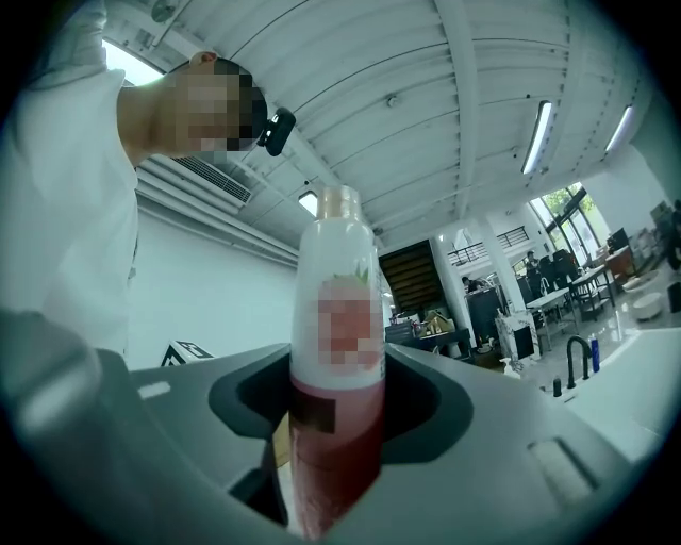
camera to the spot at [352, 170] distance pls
175 cm.
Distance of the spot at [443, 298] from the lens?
385 cm.
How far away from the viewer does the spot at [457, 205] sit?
248 cm.
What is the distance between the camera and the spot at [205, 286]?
162 cm.
